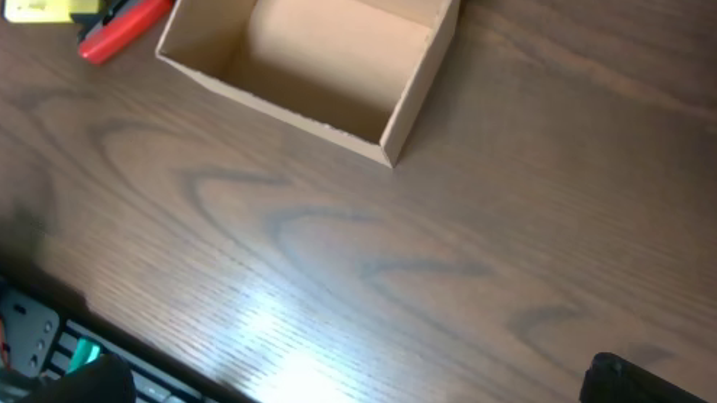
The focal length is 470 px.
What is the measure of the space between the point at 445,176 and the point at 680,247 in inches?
7.87

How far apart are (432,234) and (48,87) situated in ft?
1.374

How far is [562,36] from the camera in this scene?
41.1 centimetres

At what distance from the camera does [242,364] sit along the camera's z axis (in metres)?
0.434

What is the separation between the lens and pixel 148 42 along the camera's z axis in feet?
1.536

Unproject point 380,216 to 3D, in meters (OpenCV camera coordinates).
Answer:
(0.019, 0.014, 0.424)

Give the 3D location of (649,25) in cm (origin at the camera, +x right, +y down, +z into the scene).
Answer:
(24.5, -14.8, 40.2)

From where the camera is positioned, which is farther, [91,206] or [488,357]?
[91,206]

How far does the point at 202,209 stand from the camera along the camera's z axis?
1.474 ft

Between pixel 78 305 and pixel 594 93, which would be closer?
pixel 594 93

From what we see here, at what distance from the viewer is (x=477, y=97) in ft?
1.373

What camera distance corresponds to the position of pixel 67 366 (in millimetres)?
437

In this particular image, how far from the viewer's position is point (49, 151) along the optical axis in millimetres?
478

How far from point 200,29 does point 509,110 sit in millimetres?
270

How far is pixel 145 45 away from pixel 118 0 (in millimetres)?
46

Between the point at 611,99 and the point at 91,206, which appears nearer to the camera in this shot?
the point at 611,99

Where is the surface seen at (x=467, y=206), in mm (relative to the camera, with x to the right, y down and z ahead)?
(95, 5, 413)

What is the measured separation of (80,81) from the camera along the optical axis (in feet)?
1.565

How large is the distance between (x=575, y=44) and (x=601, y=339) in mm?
252

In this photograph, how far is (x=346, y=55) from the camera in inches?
17.22

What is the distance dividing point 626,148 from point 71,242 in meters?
0.528
